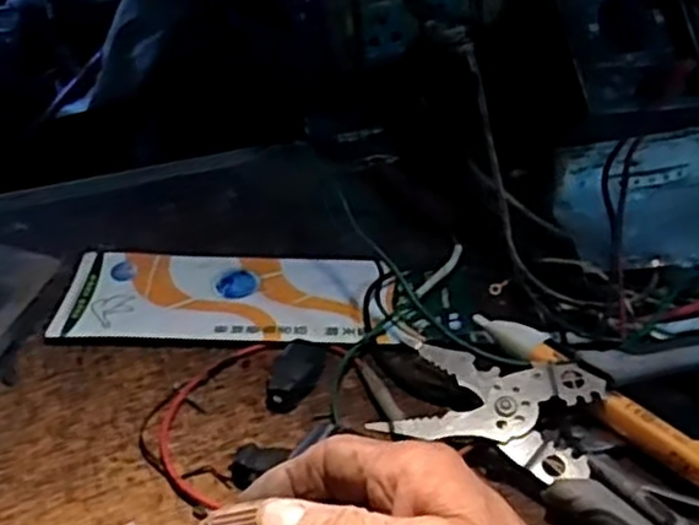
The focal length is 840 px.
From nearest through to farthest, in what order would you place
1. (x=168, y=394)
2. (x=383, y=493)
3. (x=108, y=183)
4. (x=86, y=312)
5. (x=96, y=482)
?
(x=383, y=493) < (x=96, y=482) < (x=168, y=394) < (x=86, y=312) < (x=108, y=183)

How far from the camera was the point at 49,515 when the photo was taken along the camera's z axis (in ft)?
1.27

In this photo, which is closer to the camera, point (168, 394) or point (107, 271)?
point (168, 394)

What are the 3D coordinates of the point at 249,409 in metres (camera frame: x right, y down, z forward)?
(-0.054, 0.078, 0.445)

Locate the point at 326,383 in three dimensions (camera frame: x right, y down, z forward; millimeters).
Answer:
(-12, 66, 458)

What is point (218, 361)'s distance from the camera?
46.7 cm

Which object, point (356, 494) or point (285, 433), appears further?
point (285, 433)

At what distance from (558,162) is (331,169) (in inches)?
6.72

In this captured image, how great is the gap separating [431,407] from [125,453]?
0.520 feet

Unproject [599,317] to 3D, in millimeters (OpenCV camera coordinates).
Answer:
(139, 30, 468)

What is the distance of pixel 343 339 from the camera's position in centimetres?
48.1

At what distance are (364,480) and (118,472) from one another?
0.16 meters

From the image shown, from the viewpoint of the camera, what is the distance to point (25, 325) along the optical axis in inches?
19.42

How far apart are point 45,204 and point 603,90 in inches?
15.96

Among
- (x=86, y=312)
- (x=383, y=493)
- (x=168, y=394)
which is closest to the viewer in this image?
(x=383, y=493)

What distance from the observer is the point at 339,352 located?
0.47 m

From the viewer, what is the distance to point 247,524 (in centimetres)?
28.9

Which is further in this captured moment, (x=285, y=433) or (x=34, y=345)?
(x=34, y=345)

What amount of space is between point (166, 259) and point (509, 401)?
0.25 metres

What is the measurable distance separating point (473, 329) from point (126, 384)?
197 millimetres

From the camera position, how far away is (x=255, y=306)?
0.51m

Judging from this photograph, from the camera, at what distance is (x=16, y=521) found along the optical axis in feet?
1.26

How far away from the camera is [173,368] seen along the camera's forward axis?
1.535 ft
